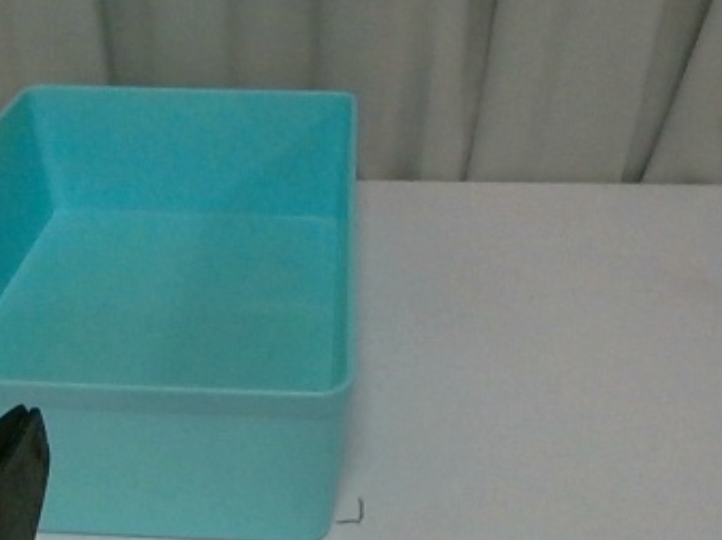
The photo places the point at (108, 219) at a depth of 63 cm.
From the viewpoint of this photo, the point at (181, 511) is 39 cm away.
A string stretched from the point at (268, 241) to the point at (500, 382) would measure 20 cm.
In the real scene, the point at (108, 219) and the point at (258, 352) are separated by 20 cm, point to point.
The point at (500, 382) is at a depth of 51 cm.
